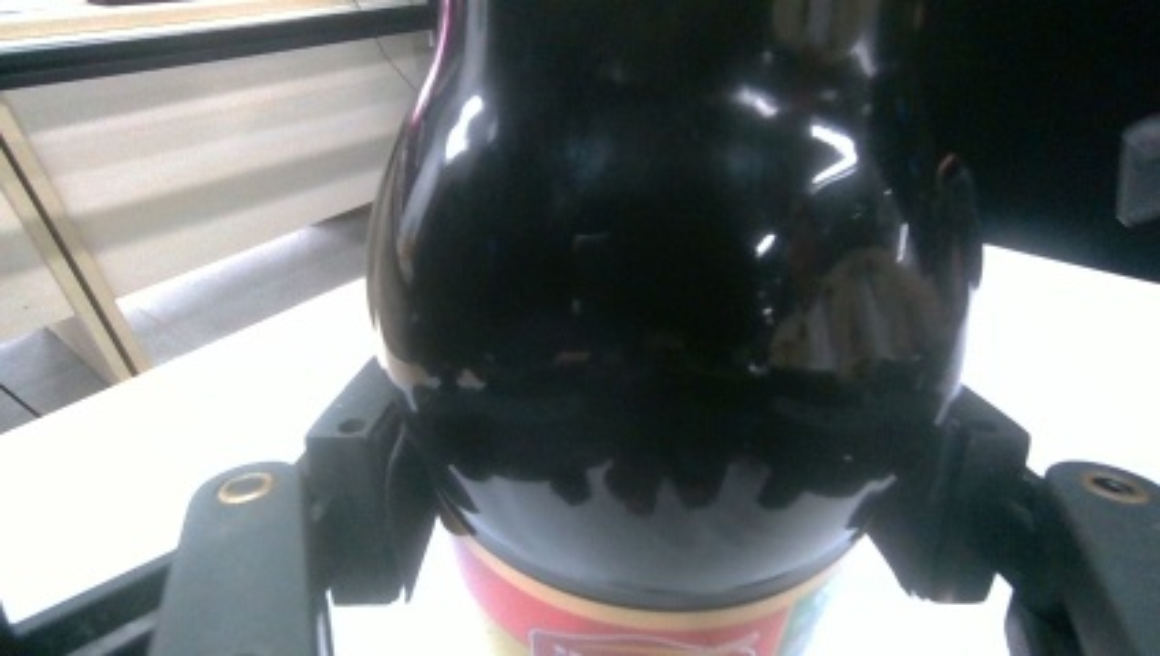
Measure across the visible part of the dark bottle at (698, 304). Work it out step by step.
True size ~ 6.1 cm
Endpoints: (373, 304), (967, 304)
Size in pixels = 967 - 373 = 594 px
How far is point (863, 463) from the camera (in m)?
0.057
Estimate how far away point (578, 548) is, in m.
0.064
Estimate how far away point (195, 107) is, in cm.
118.7
